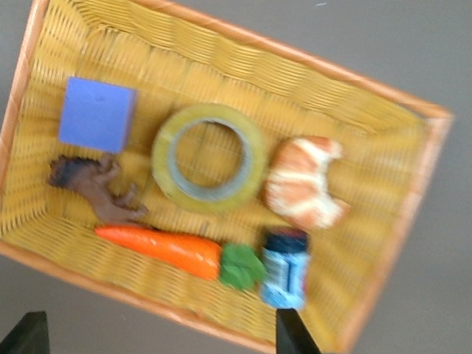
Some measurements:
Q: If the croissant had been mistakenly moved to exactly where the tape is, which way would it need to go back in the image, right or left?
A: right
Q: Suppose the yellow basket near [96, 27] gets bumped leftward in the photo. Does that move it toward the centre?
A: no
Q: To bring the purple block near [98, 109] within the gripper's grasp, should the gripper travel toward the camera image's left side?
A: yes
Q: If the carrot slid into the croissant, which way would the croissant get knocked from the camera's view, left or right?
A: right
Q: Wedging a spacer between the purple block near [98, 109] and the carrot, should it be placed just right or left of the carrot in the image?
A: left
